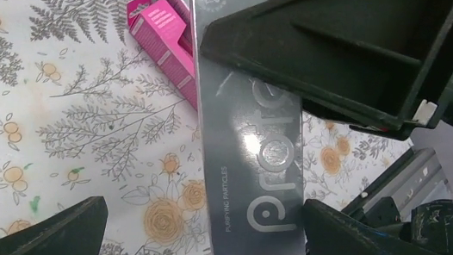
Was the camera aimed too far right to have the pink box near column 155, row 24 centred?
yes

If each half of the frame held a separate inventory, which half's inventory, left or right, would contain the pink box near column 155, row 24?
left

